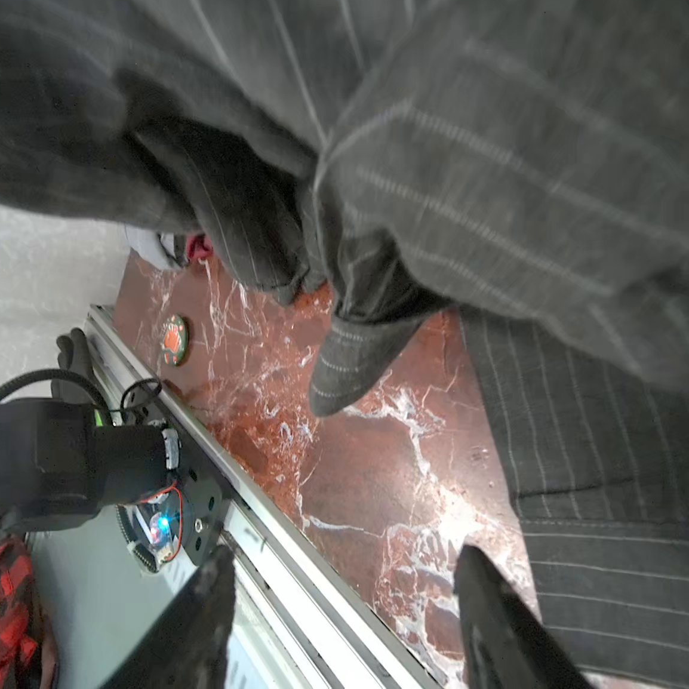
Distance from the end of the fingers to the cloth at <98, 83>, please.
=> 5 inches
